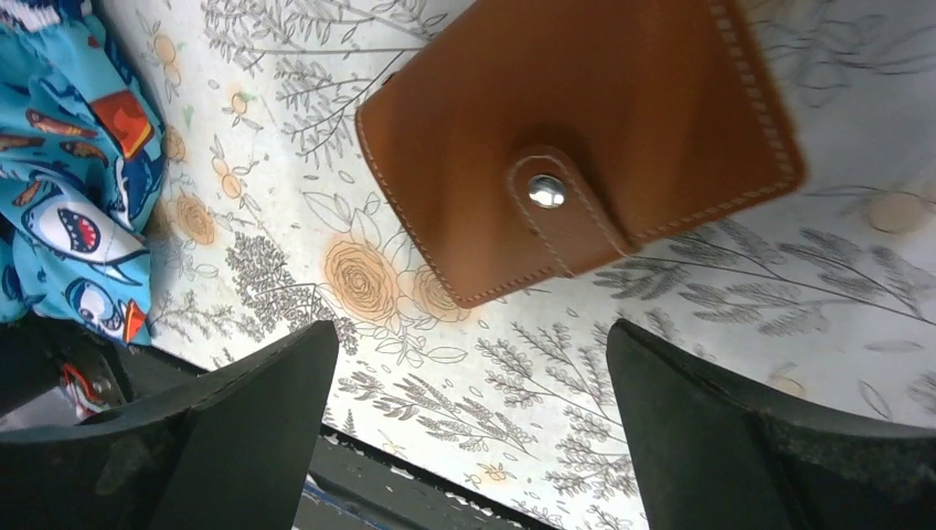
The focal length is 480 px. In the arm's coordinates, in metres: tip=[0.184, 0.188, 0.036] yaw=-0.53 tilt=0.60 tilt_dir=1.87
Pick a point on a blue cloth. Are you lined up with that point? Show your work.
Blue cloth: at (83, 157)
Spot straight below the gripper: (484, 313)
Offset right in the image ≈ -0.214 m
Offset up in the image ≈ 0.030 m
Image right, in the arm's axes = (cos(yaw), sin(yaw)) = (cos(-0.53), sin(-0.53)) = (0.863, -0.506)
Image up, in the arm's axes = (-sin(yaw), cos(yaw)) = (0.506, 0.863)
Move = offset right · image right + offset up · image up = -0.214 · (0.863, -0.506) + 0.030 · (0.506, 0.863) = (-0.170, 0.134) m
New position = tip + move = (0.184, 0.188) + (-0.170, 0.134) = (0.014, 0.322) m
Length of the move = √((-0.170)² + 0.134²) = 0.216 m
Lined up (within 0.02 m)? 0.216 ≥ 0.02, so no
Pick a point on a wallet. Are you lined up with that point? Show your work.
Wallet: at (576, 129)
Spot straight below the gripper: (484, 313)
Offset right in the image ≈ 0.026 m
Offset up in the image ≈ 0.062 m
Image right, in the arm's axes = (cos(yaw), sin(yaw)) = (cos(-0.53), sin(-0.53)) = (0.863, -0.506)
Image up, in the arm's axes = (-sin(yaw), cos(yaw)) = (0.506, 0.863)
Move = offset right · image right + offset up · image up = 0.026 · (0.863, -0.506) + 0.062 · (0.506, 0.863) = (0.054, 0.040) m
New position = tip + move = (0.184, 0.188) + (0.054, 0.040) = (0.238, 0.228) m
Length of the move = √(0.054² + 0.040²) = 0.067 m
Lined up (within 0.02 m)? 0.067 ≥ 0.02, so no
